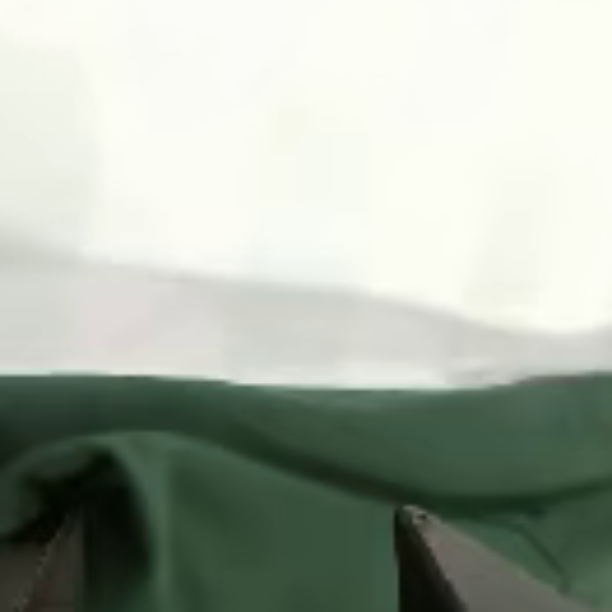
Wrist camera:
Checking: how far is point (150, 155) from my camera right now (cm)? 21.9
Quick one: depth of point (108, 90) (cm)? 20.9
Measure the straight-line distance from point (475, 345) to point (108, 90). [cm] 14.2
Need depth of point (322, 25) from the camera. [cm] 24.3
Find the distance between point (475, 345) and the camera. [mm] 311
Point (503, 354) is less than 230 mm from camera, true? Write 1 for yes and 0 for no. 0
